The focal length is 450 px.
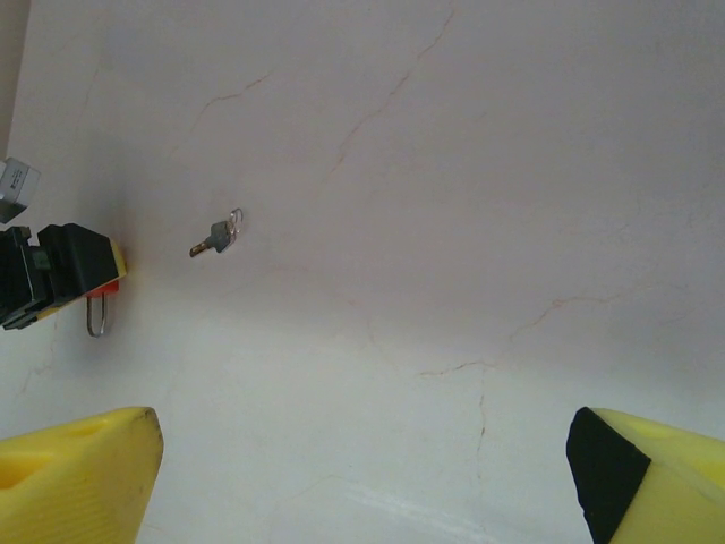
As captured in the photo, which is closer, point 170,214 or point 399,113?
point 399,113

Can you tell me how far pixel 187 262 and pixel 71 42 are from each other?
37.0 cm

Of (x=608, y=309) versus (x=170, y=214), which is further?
(x=170, y=214)

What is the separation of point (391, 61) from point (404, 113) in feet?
0.130

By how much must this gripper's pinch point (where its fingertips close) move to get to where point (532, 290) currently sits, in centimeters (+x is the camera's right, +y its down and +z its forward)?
(8.7, -2.4, 13.2)

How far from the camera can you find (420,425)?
24.8cm

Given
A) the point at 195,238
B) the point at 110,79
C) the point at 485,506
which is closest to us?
the point at 485,506

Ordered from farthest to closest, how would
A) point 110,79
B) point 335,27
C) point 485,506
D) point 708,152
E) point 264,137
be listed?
point 110,79 > point 264,137 > point 335,27 > point 485,506 > point 708,152

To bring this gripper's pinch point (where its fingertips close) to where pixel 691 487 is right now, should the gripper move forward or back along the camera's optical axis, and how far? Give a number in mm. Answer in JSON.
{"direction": "back", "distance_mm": 32}

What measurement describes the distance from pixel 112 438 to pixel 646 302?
0.698 feet

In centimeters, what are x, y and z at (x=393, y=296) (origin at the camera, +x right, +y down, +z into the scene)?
(2.0, 1.5, 26.6)

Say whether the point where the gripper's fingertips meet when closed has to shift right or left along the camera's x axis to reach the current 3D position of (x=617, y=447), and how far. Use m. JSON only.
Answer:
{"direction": "right", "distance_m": 0.044}

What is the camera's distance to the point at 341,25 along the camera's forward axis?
0.312m

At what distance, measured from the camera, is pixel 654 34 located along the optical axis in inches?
8.29

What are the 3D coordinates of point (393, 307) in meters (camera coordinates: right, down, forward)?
(0.020, 0.021, 0.266)

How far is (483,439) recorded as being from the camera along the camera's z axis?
0.756 ft

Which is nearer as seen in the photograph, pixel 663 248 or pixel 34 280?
pixel 663 248

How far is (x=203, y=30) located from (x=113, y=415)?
40.6 cm

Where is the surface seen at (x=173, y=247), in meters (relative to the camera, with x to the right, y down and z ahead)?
(-0.160, -0.021, 0.381)

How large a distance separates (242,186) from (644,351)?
0.927 feet

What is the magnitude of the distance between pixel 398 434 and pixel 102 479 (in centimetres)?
20.0

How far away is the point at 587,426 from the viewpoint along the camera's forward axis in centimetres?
8.7

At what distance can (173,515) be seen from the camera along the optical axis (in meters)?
0.344

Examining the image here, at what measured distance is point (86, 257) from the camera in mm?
353

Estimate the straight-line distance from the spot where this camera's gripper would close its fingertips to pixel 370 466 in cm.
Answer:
18.6

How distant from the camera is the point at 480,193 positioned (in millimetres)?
246

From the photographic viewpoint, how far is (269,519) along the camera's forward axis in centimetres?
29.6
